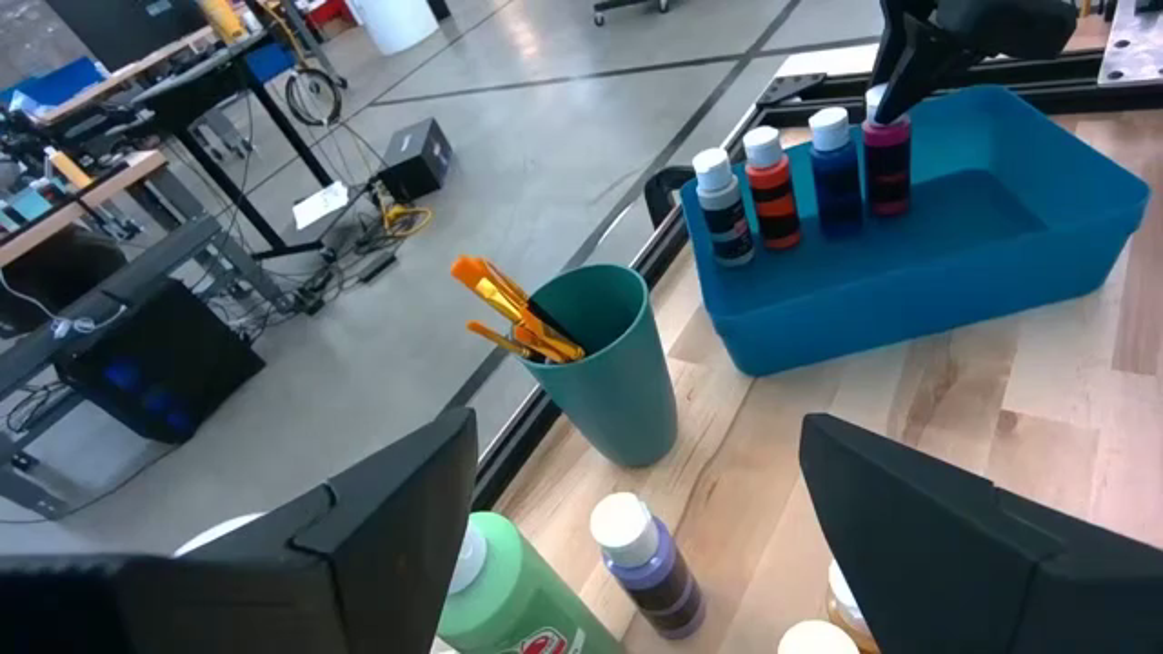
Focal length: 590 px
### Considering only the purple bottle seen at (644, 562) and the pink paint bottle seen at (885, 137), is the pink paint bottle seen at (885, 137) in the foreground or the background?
the background

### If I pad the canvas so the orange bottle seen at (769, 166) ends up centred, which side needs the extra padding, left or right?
right

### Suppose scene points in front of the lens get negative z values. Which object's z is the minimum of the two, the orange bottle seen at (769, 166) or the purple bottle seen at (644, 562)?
the orange bottle

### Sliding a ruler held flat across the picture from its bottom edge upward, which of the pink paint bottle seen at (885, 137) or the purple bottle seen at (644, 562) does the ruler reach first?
the purple bottle

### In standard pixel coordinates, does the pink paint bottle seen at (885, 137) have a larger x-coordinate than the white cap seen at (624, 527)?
yes

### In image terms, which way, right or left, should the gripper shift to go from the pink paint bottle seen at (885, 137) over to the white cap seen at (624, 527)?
left

